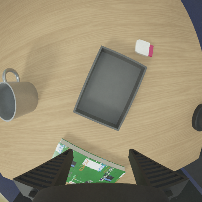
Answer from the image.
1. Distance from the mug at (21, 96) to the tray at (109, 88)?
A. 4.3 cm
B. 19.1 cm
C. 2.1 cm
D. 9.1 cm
B
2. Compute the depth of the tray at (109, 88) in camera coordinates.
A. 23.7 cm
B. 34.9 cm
A
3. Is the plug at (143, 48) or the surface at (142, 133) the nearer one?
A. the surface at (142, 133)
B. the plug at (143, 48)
B
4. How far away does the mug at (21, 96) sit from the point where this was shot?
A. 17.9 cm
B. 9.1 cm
A
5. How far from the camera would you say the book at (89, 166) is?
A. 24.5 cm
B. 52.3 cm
A
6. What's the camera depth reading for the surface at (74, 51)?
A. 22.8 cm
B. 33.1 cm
A
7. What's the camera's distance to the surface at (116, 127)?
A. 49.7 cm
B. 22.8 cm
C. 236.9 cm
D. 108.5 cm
B
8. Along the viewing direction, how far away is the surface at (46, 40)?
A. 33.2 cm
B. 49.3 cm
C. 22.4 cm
C
